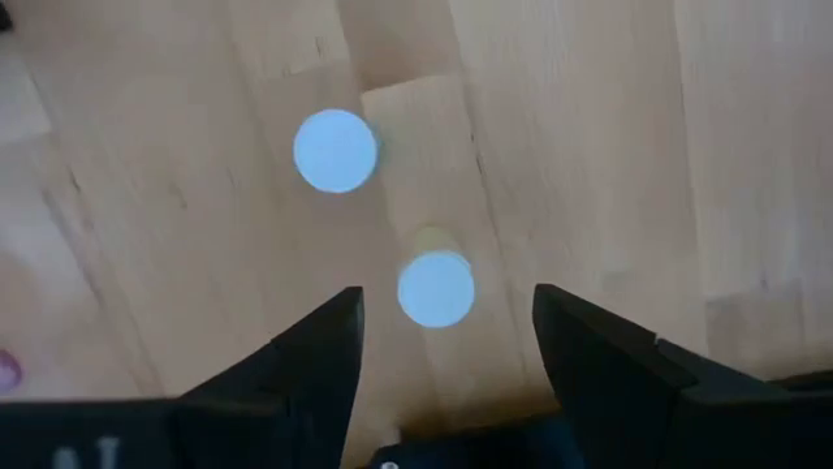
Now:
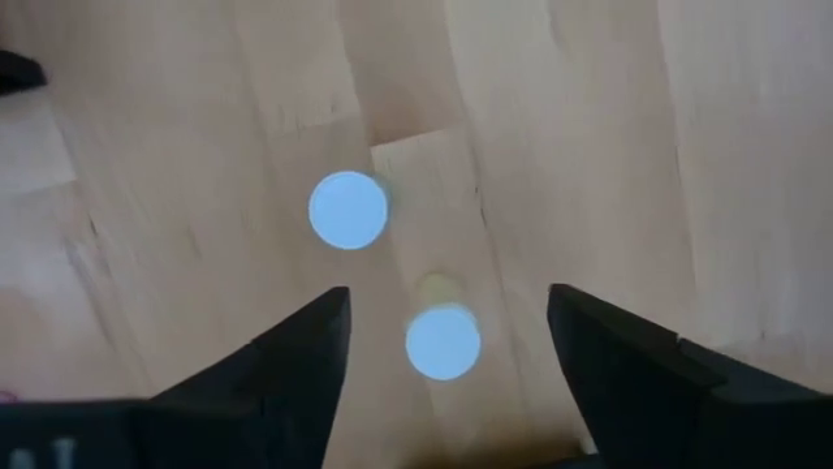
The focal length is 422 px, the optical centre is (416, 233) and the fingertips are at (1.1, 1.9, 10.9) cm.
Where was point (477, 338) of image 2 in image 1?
[471, 282]
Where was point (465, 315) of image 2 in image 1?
[458, 261]
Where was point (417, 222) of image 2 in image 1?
[410, 170]
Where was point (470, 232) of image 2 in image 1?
[465, 180]
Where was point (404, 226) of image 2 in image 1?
[396, 171]
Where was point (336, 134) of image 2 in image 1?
[323, 80]
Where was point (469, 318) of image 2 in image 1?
[463, 263]
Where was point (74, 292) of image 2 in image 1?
[61, 250]
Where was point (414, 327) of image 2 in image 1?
[406, 274]
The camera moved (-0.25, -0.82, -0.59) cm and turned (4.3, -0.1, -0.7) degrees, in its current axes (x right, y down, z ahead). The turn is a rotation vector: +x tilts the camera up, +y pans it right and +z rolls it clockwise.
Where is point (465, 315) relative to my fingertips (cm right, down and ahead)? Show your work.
In image 1: (458, 261)
Lens distortion: small
Without the rotation = (458, 261) rotated by (-4.3, 0.1, 0.7) degrees = (459, 294)
Parallax in y = 294 − 315 = -21 px
Pixels from centre = 294 − 233 = 61 px
Depth = (focal length × move down − pixels from centre × move ahead) ÷ parallax = (422 × (-0.82) − 61 × (-0.59)) ÷ (-21) = (-346.04 − (-35.99)) ÷ (-21) = -310.05 ÷ (-21) = 14.8 cm
Right of the camera = (x − centre x) × depth ÷ focal length = (465 − 416) × 14.8 ÷ 422 = 1.7 cm
Down from the camera = (y − centre y) × depth ÷ focal length = (315 − 233) × 14.8 ÷ 422 = 2.9 cm
From the fingertips = (right, down, depth) − fingertips = (1.7, 2.9, 14.8) − (1.1, 1.9, 10.9) = (0.6, 1.0, 3.9) cm
Would the fingertips close on that exact spot? no
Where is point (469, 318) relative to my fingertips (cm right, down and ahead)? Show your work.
In image 1: (463, 263)
Lens distortion: small
Without the rotation = (463, 263) rotated by (-4.3, 0.1, 0.7) degrees = (464, 296)
Parallax in y = 296 − 318 = -22 px
Pixels from centre = 296 − 233 = 63 px
Depth = (focal length × move down − pixels from centre × move ahead) ÷ parallax = (422 × (-0.82) − 63 × (-0.59)) ÷ (-22) = (-346.04 − (-37.17)) ÷ (-22) = -308.87 ÷ (-22) = 14.0 cm
Right of the camera = (x − centre x) × depth ÷ focal length = (469 − 416) × 14.0 ÷ 422 = 1.8 cm
Down from the camera = (y − centre y) × depth ÷ focal length = (318 − 233) × 14.0 ÷ 422 = 2.8 cm
From the fingertips = (right, down, depth) − fingertips = (1.8, 2.8, 14.0) − (1.1, 1.9, 10.9) = (0.7, 0.9, 3.1) cm
Would the fingertips close on that exact spot? no
